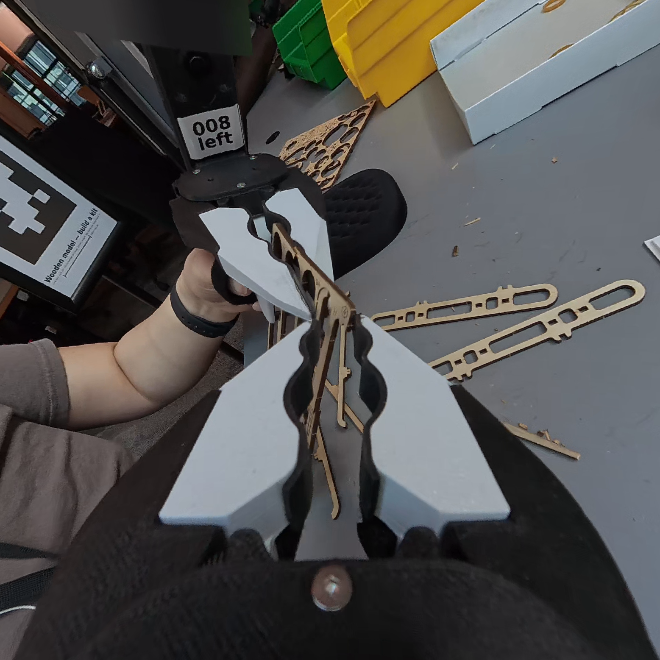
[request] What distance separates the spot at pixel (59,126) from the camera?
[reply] about 107.4 cm
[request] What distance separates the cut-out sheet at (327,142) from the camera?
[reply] about 51.5 cm
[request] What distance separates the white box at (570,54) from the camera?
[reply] about 26.8 cm
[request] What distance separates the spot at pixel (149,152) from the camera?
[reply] about 125.7 cm
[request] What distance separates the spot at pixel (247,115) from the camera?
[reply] about 91.1 cm
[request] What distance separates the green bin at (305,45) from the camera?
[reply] about 58.7 cm
